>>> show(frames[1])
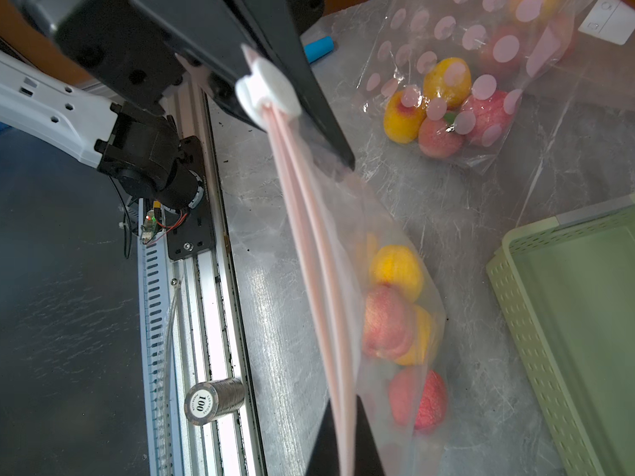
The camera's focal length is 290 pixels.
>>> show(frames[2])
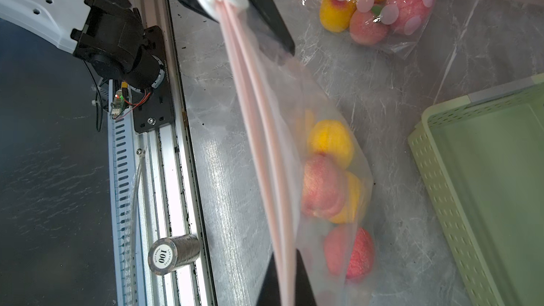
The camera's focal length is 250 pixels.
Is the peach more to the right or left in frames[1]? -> Right
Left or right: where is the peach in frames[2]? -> Right
